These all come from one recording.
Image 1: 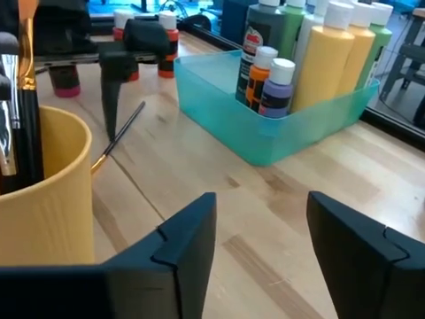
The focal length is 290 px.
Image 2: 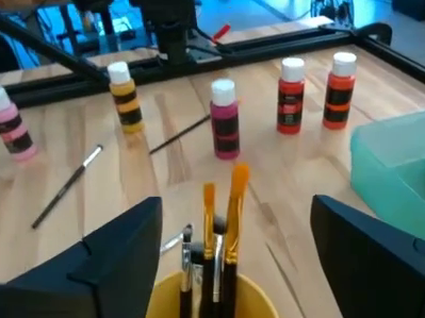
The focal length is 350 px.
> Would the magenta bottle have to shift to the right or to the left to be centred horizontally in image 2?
right
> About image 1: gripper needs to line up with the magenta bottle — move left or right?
right
